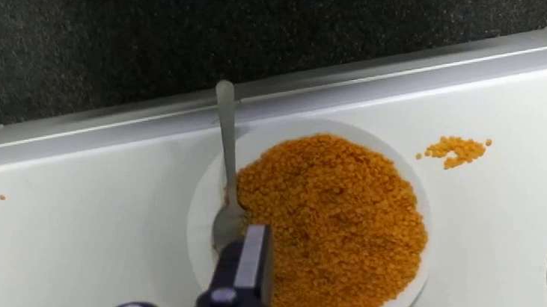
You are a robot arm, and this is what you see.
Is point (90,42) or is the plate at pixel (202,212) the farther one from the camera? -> point (90,42)
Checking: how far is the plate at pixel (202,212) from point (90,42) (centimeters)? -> 97.1
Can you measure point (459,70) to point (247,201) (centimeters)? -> 19.4
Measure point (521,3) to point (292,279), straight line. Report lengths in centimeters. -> 105.6
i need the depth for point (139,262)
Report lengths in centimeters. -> 42.8
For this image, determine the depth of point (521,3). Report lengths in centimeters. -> 120.2
